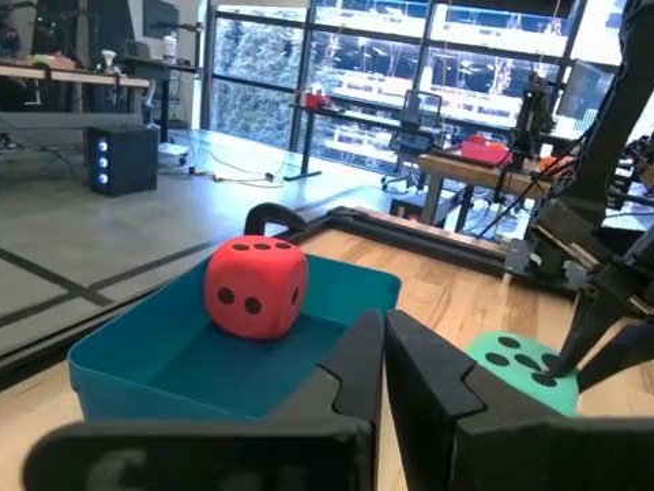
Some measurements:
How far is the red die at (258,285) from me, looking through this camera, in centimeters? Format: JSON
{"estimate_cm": 40}
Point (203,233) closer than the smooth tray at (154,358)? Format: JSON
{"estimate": false}
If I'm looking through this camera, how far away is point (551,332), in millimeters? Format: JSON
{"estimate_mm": 536}
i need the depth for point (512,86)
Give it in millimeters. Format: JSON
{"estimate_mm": 3928}
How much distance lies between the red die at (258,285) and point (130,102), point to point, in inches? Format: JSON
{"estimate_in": 147}
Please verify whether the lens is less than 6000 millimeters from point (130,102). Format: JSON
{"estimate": true}
